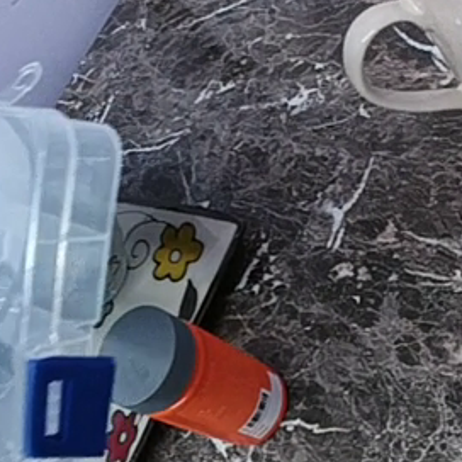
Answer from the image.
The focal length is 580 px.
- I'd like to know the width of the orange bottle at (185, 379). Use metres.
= 0.048
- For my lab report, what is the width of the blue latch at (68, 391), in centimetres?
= 1.9
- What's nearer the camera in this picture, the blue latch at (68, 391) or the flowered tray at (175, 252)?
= blue latch
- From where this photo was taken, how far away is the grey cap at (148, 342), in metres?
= 0.275
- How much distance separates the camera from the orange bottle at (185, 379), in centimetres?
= 26.9
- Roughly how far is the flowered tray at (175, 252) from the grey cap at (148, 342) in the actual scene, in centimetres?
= 17.2
